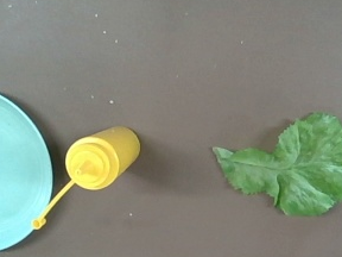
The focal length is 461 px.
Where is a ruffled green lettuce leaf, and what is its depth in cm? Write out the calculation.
Location: (292, 166)
Edge pixels: (280, 134), (308, 216)
Span in the image = sqrt((308 - 280)^2 + (216 - 134)^2) = 87 px
True span ≈ 10.0 cm
Depth = focal length * true span / span in the image = 461 * 10.0 / 87 = 53.0 cm
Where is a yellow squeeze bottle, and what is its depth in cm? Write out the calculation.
Location: (101, 158)
Edge pixels: (68, 151), (90, 189)
Span in the image = sqrt((90 - 68)^2 + (189 - 151)^2) = 44 px
True span ≈ 3.8 cm
Depth = focal length * true span / span in the image = 461 * 3.8 / 44 = 39.8 cm
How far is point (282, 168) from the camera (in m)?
0.54
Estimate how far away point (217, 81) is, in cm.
52.5
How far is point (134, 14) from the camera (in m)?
0.51
